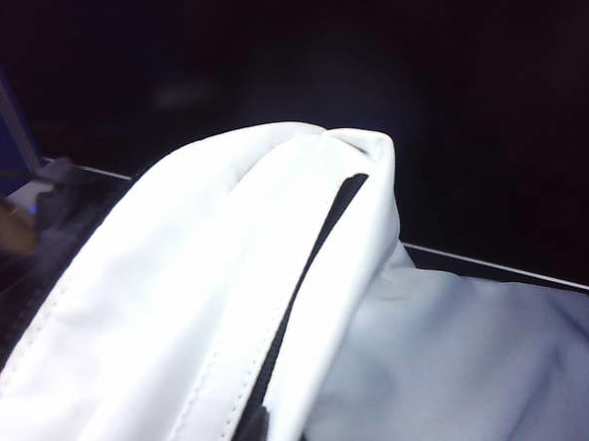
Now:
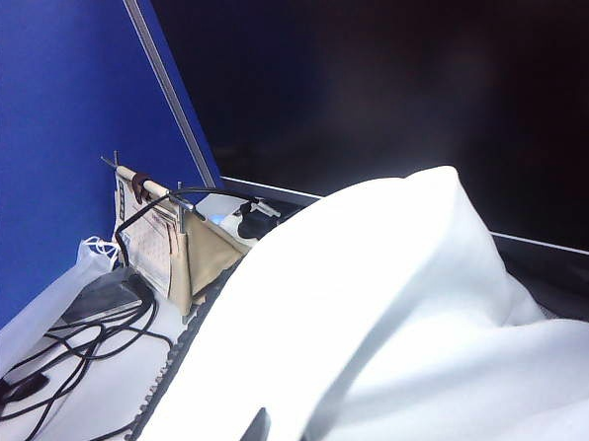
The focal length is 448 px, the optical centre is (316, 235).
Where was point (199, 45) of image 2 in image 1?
out of view
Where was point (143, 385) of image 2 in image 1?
out of view
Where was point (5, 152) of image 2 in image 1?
out of view
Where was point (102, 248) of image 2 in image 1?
out of view
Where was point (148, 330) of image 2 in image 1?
out of view
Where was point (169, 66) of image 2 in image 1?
out of view
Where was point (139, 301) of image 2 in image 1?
out of view
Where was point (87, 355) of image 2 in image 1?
out of view
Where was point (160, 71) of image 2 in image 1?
out of view
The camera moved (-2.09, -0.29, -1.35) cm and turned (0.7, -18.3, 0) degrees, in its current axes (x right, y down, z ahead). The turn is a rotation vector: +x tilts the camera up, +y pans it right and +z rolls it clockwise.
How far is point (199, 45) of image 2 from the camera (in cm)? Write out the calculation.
In image 1: out of view, so can't triangulate
Depth ≈ 42.3 cm
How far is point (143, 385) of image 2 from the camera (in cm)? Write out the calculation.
In image 1: out of view, so can't triangulate
Depth ≈ 51.2 cm
